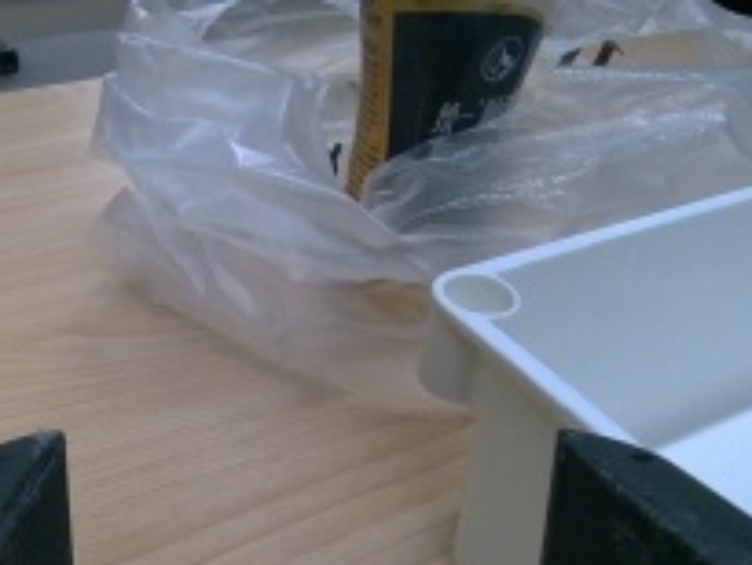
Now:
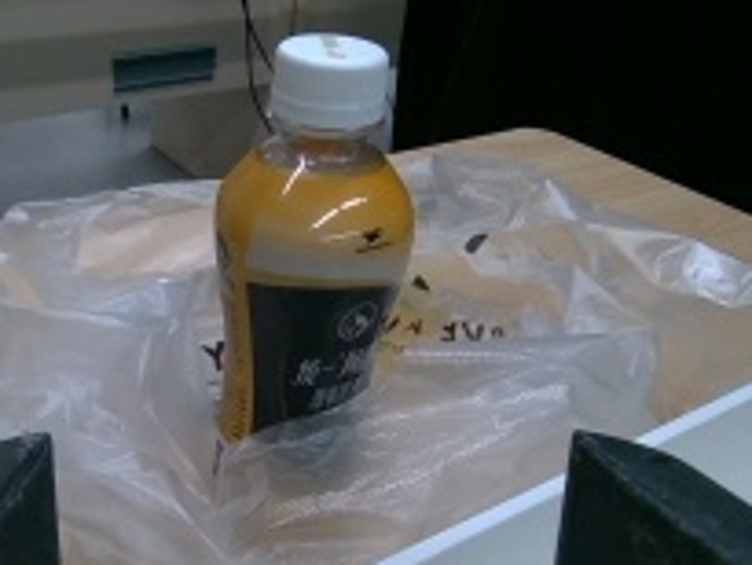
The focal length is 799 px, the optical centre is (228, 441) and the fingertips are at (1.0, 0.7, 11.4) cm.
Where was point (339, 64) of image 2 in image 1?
out of view
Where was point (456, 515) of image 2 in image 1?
[610, 219]
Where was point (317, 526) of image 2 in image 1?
[473, 215]
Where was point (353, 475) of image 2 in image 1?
[506, 175]
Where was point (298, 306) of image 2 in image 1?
[446, 34]
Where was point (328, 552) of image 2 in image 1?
[482, 238]
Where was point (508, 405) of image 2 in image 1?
[664, 122]
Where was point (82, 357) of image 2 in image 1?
[225, 103]
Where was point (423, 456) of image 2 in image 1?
[578, 161]
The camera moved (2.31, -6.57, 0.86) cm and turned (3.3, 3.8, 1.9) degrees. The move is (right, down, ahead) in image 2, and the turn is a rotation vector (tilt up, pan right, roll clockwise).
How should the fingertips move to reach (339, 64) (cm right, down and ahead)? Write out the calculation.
In image 1: out of view, so can't triangulate
Estimated depth ~ 19.8 cm
Right of the camera = (x - centre x) * depth / focal length = (339 - 228) * 19.8 / 799 = 2.8 cm
Down from the camera = (y - centre y) * depth / focal length = (64 - 441) * 19.8 / 799 = -9.3 cm
Offset = (right, down, depth) - fingertips = (2.8, -9.3, 19.8) - (1.0, 0.7, 11.4) = (1.8, -10.0, 8.4) cm
Is that point where the fingertips would close? no
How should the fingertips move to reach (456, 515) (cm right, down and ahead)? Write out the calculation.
In image 1: (610, 219)
Lens distortion: small
Corrected for the turn = (610, 219) rotated by (-3.3, -3.8, -1.9) degrees = (536, 262)
Parallax in y = 262 - 515 = -253 px
Pixels from centre = 262 - 441 = -179 px
Depth = (focal length * move down - pixels from centre * move ahead) / parallax = (799 * (-6.57) - (-179) * 0.86) / (-253) = (-5249.43 - (-153.94)) / (-253) = -5095.49 / (-253) = 20.1 cm
Right of the camera = (x - centre x) * depth / focal length = (456 - 228) * 20.1 / 799 = 5.7 cm
Down from the camera = (y - centre y) * depth / focal length = (515 - 441) * 20.1 / 799 = 1.9 cm
Offset = (right, down, depth) - fingertips = (5.7, 1.9, 20.1) - (1.0, 0.7, 11.4) = (4.7, 1.2, 8.7) cm
Is that point where the fingertips would close? no
